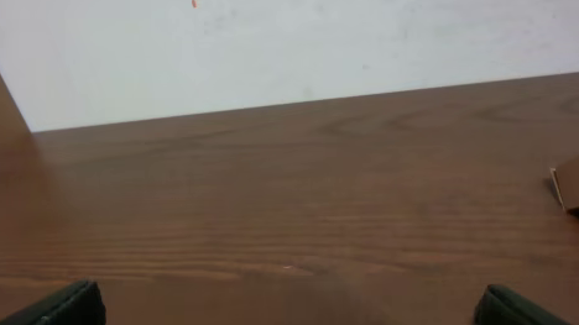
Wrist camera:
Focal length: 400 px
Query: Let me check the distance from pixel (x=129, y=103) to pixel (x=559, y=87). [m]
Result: 0.638 m
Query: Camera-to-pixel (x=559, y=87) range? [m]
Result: 0.532 m
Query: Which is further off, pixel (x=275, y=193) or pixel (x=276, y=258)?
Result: pixel (x=275, y=193)
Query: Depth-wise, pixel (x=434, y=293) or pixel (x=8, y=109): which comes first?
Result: pixel (x=434, y=293)
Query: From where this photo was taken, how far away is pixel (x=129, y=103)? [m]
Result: 0.661 m
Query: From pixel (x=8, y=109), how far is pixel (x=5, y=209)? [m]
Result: 0.258 m
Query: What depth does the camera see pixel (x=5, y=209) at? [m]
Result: 0.493 m
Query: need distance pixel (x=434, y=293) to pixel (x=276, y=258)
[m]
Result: 0.130 m
